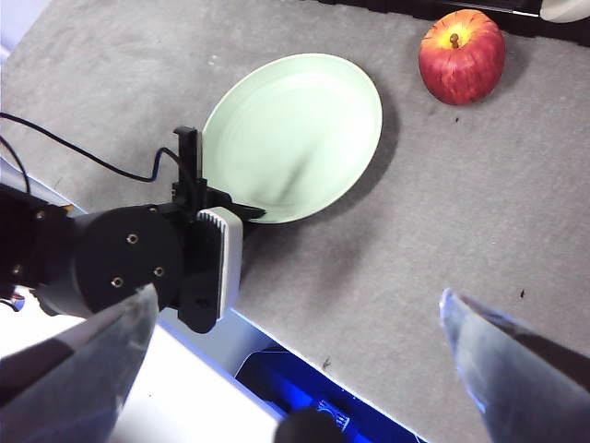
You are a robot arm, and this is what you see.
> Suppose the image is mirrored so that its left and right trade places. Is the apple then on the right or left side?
left
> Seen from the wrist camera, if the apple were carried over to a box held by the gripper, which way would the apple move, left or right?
left
